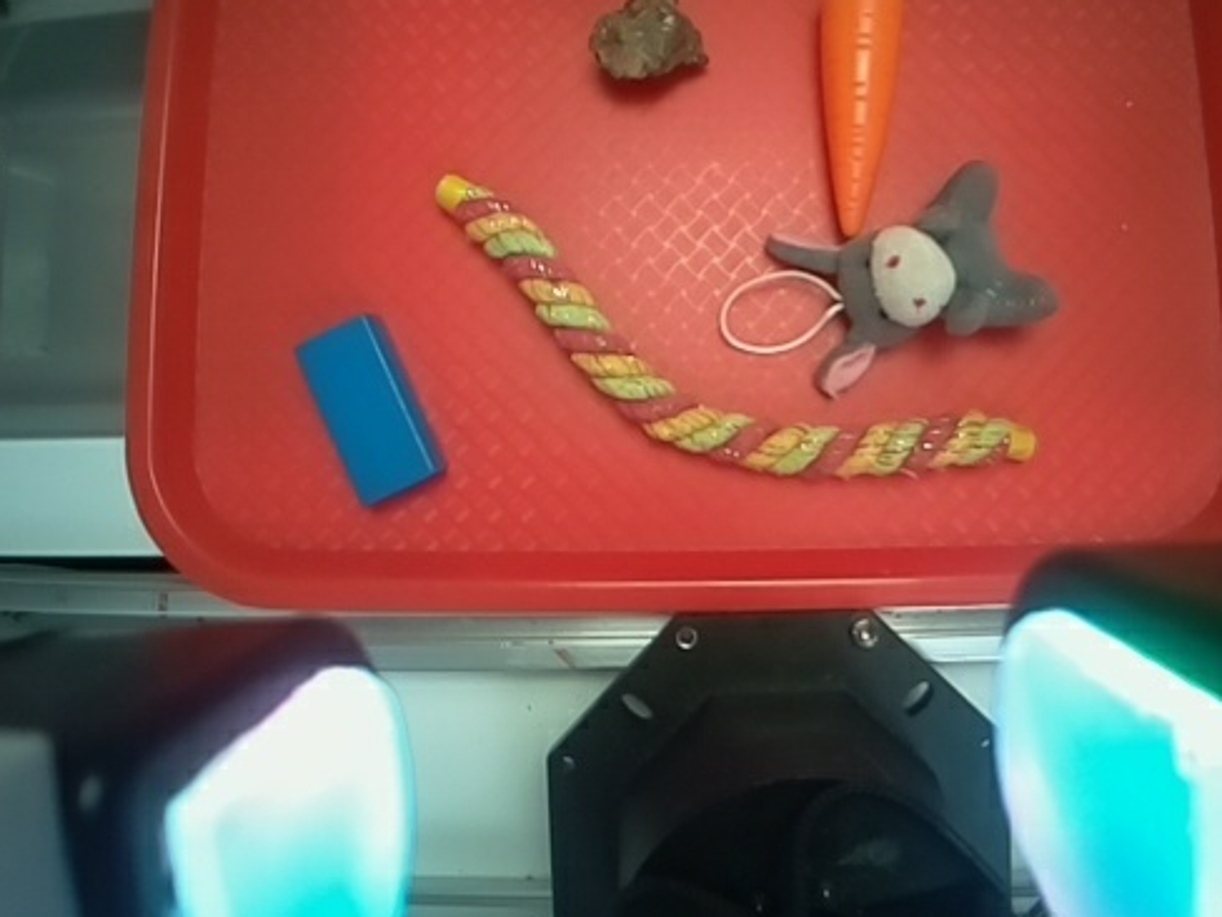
(1) Range to the red tray?
(A) 62.4 cm (B) 13.3 cm (C) 28.8 cm (D) 135.2 cm
Solution: C
(2) Range to the rock?
(A) 27.7 cm (B) 16.5 cm
Solution: A
(3) Range to the plush mouse?
(A) 25.8 cm (B) 36.5 cm
Solution: A
(4) Range to the blue block?
(A) 132.0 cm (B) 13.0 cm (C) 28.1 cm (D) 61.0 cm
Solution: C
